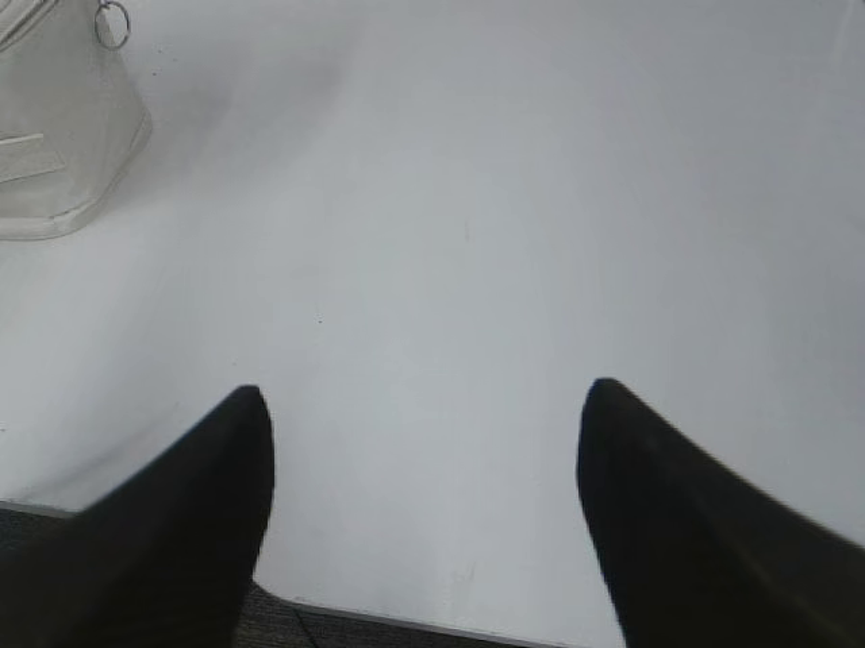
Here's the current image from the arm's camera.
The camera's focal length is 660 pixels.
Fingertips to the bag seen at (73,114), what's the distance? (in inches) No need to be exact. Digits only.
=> 15
